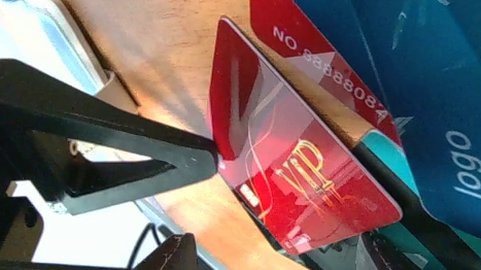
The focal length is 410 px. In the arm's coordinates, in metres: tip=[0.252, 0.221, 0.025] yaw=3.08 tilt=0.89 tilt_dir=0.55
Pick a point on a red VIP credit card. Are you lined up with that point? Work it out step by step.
Red VIP credit card: at (293, 171)
Where the gripper would land if lowered straight down: (323, 209)
Error right in the image ≈ -0.011 m
Error up in the image ≈ 0.004 m
Image right, in the arm's axes = (cos(yaw), sin(yaw)) = (cos(3.08), sin(3.08)) = (-0.998, 0.062)
Image up, in the arm's axes = (-sin(yaw), cos(yaw)) = (-0.062, -0.998)
Move = error right * image right + error up * image up = -0.011 * (-0.998, 0.062) + 0.004 * (-0.062, -0.998) = (0.011, -0.005) m
New position = tip + move = (0.252, 0.221) + (0.011, -0.005) = (0.263, 0.216) m
Distance to move = sqrt(0.011^2 + (-0.005)^2) = 0.012 m
Lined up (within 0.02 m)? 0.012 < 0.02, so yes
